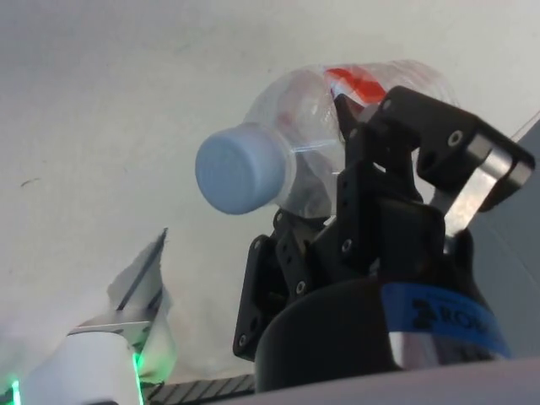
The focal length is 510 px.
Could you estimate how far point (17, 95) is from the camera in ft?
1.214

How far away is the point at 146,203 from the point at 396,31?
286 millimetres

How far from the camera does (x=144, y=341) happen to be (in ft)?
2.238

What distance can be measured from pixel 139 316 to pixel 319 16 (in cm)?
43.0

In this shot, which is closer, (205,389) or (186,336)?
(186,336)

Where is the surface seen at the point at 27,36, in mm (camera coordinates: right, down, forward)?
(-161, -115, 340)

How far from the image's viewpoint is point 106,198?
0.484 metres

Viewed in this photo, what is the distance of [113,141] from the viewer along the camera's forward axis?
435 mm

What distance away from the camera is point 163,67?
15.70 inches

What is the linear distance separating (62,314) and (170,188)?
0.692 feet

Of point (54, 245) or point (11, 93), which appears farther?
point (54, 245)

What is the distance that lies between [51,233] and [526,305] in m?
1.043

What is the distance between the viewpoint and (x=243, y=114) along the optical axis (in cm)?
47.0

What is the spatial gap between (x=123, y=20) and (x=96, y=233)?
23.2cm

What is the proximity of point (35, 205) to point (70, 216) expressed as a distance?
35 mm

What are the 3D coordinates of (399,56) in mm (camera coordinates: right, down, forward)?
(121, -148, 490)

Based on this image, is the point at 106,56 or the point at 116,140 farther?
the point at 116,140

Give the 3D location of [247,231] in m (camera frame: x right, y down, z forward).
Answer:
(-0.029, 0.024, 0.619)

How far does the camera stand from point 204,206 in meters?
0.551

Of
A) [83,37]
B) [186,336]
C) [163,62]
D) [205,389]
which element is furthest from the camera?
[205,389]

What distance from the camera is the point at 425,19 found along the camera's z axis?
18.43 inches

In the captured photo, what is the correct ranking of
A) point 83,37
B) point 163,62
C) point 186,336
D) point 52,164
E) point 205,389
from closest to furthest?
1. point 83,37
2. point 163,62
3. point 52,164
4. point 186,336
5. point 205,389

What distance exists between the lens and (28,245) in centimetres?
49.1
